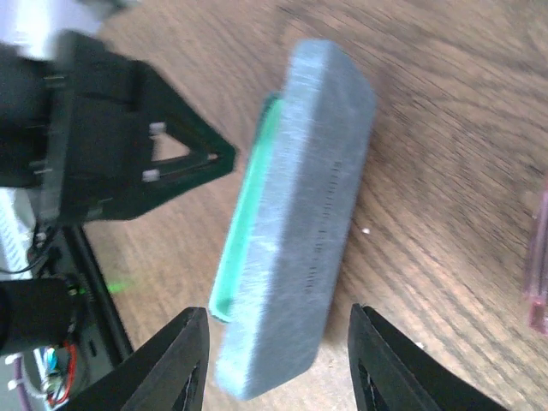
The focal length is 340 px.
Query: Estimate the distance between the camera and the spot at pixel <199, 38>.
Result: 0.301 metres
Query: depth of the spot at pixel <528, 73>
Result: 0.174 metres
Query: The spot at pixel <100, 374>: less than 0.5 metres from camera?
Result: yep
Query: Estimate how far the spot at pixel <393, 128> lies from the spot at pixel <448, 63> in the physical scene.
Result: 0.047 metres
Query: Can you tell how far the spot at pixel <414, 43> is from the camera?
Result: 0.205 metres
